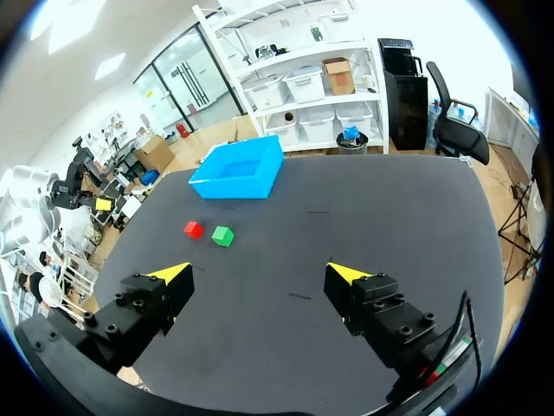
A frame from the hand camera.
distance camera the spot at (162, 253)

42.8 centimetres

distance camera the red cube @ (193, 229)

40.3 centimetres

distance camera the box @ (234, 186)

41.9 centimetres

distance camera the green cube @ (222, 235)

35.4 centimetres

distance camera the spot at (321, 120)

133.8 centimetres

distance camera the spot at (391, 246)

23.4 centimetres

